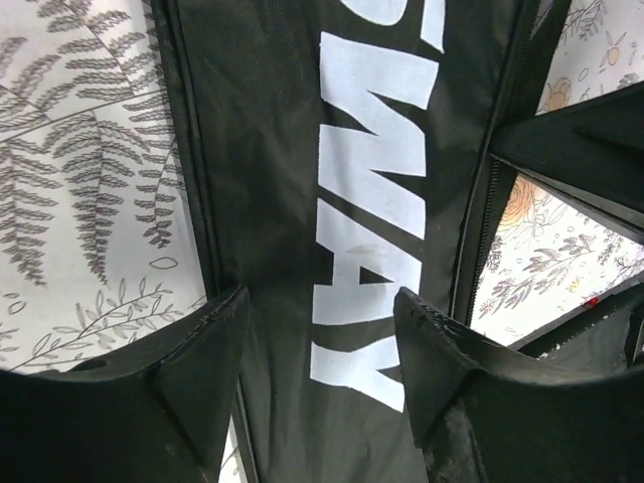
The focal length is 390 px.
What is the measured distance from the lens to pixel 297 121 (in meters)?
0.143

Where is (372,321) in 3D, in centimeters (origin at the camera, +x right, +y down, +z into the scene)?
(2.3, 3.6, 18.4)

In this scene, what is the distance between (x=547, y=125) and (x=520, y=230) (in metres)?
0.076

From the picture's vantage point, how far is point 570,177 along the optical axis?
161mm

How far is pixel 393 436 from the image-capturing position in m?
0.224

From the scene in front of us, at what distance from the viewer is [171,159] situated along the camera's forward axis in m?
0.132

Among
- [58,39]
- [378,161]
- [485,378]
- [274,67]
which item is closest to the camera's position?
[485,378]

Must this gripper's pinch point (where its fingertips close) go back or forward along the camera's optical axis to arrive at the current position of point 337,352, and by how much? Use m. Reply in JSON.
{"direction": "forward", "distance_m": 0.033}

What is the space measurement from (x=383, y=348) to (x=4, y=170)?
0.535 ft

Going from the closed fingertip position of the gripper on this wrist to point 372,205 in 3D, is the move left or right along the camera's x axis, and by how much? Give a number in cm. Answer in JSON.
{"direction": "right", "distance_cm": 2.2}

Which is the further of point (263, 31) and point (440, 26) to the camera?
point (440, 26)

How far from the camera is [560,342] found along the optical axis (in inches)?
11.40

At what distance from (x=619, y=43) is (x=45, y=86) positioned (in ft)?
0.904

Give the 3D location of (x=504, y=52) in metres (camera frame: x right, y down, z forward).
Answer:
(0.080, -0.085, 0.172)

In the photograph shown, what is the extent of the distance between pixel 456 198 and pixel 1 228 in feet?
0.581

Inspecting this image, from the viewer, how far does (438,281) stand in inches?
7.95

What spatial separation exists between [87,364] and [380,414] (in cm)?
17.1

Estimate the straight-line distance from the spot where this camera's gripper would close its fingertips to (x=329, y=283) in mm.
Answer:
22

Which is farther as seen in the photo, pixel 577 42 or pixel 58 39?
pixel 577 42

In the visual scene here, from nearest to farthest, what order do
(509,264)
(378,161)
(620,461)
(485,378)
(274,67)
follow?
1. (620,461)
2. (485,378)
3. (274,67)
4. (378,161)
5. (509,264)

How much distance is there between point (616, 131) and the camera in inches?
6.09

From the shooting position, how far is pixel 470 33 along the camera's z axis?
0.160 m

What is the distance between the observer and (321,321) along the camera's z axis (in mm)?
175

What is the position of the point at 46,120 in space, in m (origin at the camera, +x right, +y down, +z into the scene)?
(-0.081, -0.037, 0.114)

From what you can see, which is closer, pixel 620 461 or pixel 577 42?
pixel 620 461

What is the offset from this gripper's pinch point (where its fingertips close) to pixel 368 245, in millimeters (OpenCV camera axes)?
(22, -19, 21)

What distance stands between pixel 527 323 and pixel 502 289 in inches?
1.79
